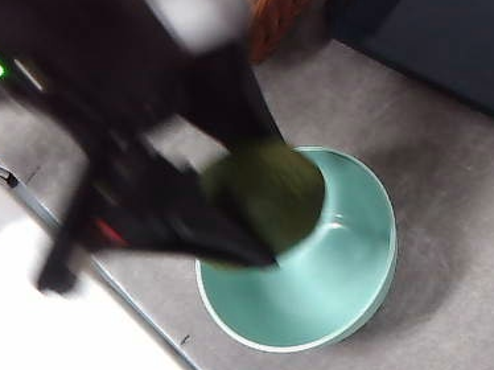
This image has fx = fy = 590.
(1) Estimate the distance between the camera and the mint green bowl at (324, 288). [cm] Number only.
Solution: 36.8
